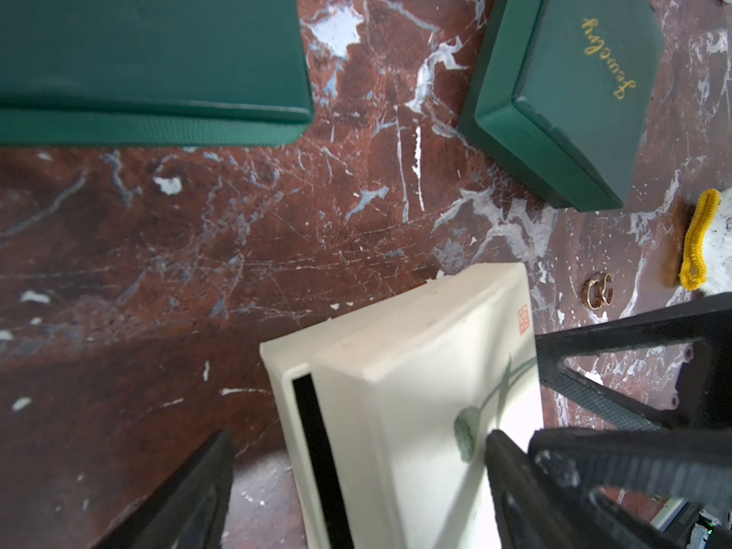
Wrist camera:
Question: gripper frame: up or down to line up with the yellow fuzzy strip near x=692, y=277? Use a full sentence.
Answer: In the gripper's frame, pointing straight at the yellow fuzzy strip near x=692, y=277 requires the gripper to move down.

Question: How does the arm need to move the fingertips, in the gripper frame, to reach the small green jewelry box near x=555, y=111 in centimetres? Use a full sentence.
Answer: In the tool frame, the small green jewelry box near x=555, y=111 is offset from the fingertips by 7.1 cm right, 8.7 cm up and 6.4 cm forward.

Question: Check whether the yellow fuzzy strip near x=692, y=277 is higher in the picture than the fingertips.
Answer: Yes.

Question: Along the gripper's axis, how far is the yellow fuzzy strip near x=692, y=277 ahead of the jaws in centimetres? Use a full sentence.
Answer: Projected onto the approach axis, the distance from the fingertips to the yellow fuzzy strip near x=692, y=277 comes to 16.4 cm.

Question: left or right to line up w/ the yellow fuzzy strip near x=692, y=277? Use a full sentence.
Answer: Measured against the claw, the yellow fuzzy strip near x=692, y=277 lies right.

